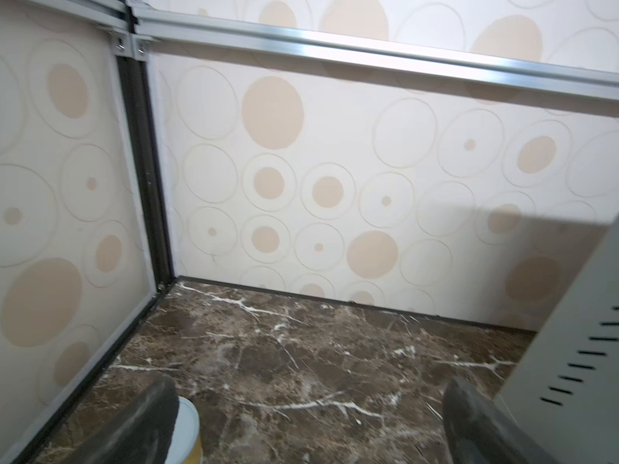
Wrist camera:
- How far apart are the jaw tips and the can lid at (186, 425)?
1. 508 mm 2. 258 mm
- 2
